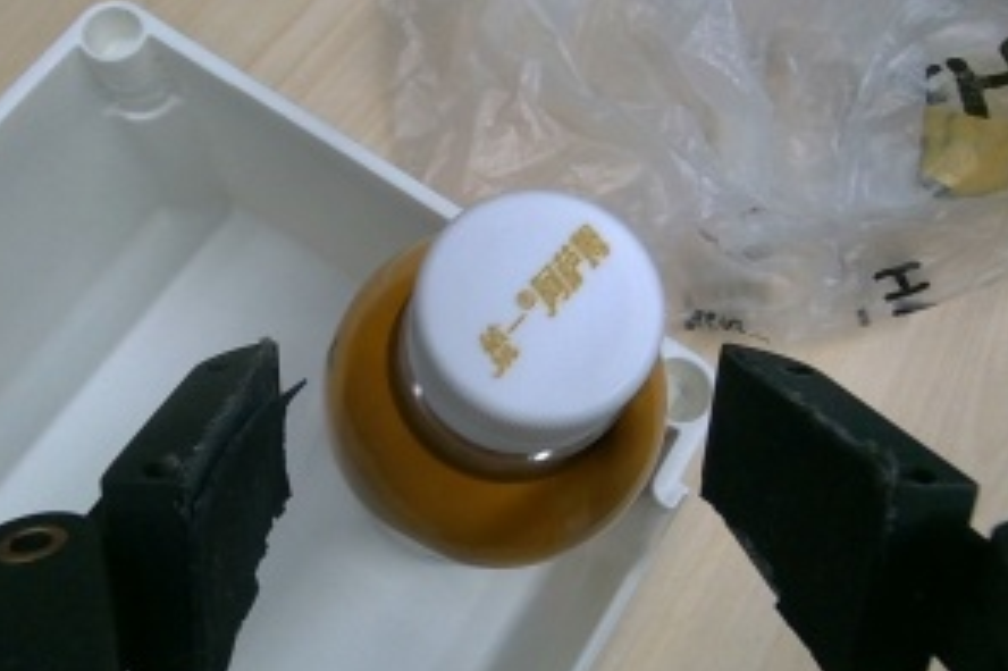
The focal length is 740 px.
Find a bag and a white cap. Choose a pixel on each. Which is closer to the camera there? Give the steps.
Bag: pixel (839, 110), depth ~ 24.9 cm
White cap: pixel (536, 308), depth ~ 8.6 cm
Comparison: 8.6 < 24.9
Closer: white cap
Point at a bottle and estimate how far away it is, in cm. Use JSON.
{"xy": [495, 372], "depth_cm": 8.4}
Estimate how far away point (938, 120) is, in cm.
25.1
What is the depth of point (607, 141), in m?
0.228
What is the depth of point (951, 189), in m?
0.254
